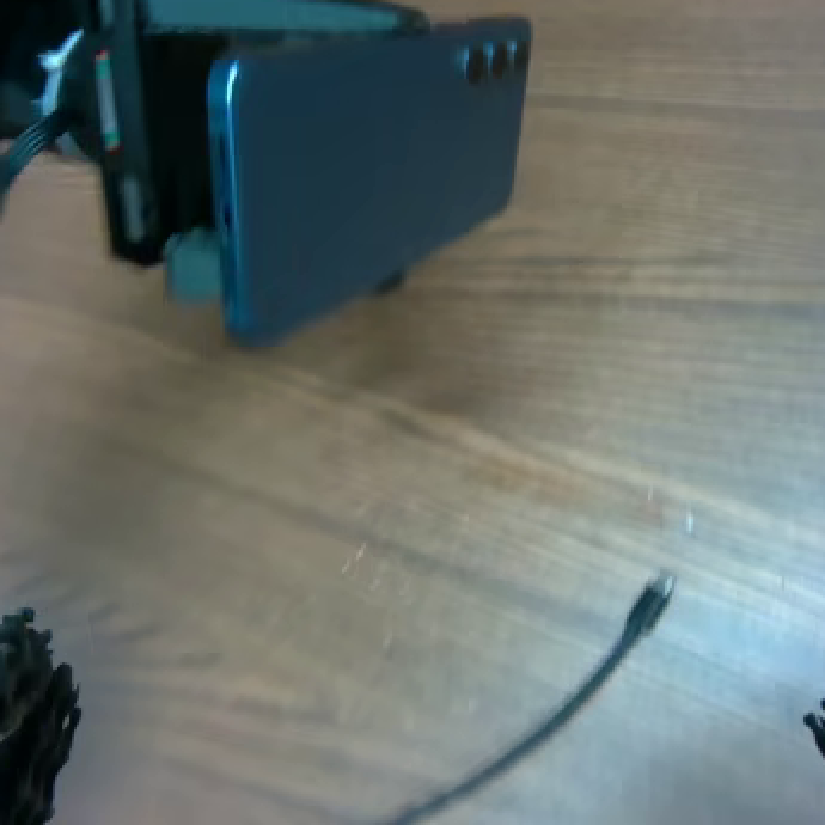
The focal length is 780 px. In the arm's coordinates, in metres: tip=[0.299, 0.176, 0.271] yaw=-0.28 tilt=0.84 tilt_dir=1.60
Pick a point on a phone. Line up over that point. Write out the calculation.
Phone: pixel (364, 127)
Spot straight below the gripper: (667, 681)
Error right in the image ≈ -0.051 m
Error up in the image ≈ 0.144 m
Image right, in the arm's axes = (cos(yaw), sin(yaw)) = (cos(-0.28), sin(-0.28)) = (0.961, -0.276)
Image up, in the arm's axes = (-sin(yaw), cos(yaw)) = (0.276, 0.961)
Move = error right × image right + error up × image up = -0.051 × (0.961, -0.276) + 0.144 × (0.276, 0.961) = (-0.009, 0.152) m
Goal = tip + move = (0.299, 0.176) + (-0.009, 0.152) = (0.290, 0.328) m
Length of the move = √((-0.009)² + 0.152²) = 0.152 m
Lined up to begin with (within 0.02 m)? 0.152 ≥ 0.02, so no
